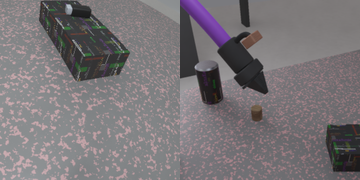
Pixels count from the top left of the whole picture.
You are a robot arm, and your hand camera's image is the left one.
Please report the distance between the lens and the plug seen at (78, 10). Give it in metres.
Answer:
The depth is 0.322 m.
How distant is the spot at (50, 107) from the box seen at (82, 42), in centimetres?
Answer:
Around 11.1 cm, point to point.
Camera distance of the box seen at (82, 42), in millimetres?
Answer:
The camera is 276 mm from the box seen at (82, 42).
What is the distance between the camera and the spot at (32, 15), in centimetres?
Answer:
About 40.9 cm.
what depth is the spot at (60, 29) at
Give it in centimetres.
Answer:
Its depth is about 30.3 cm.
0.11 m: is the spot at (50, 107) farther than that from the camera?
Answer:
yes
